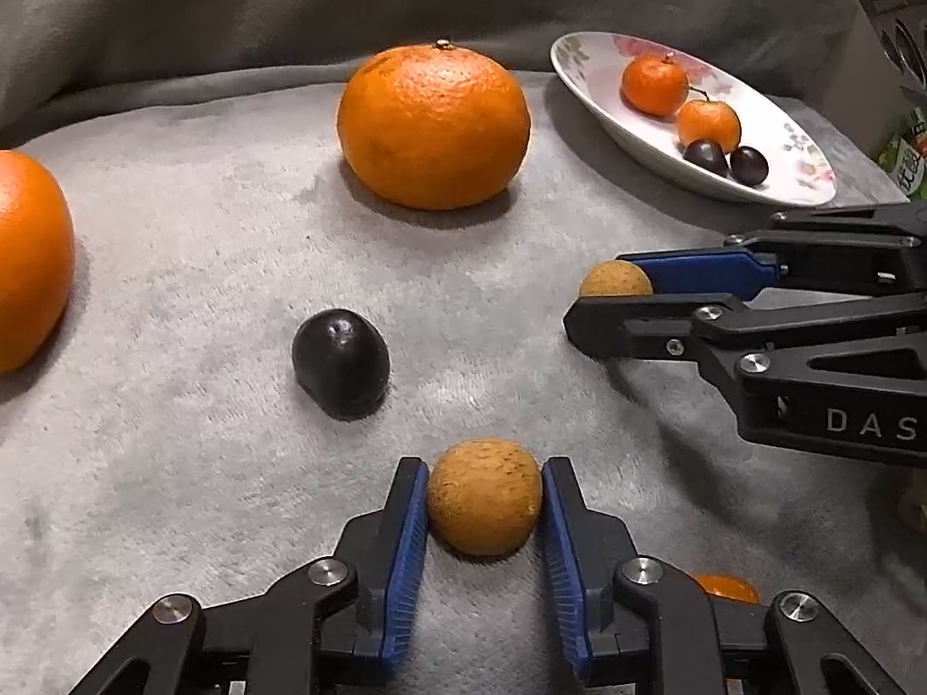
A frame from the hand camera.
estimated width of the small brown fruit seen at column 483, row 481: 0.024 m
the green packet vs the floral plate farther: the green packet
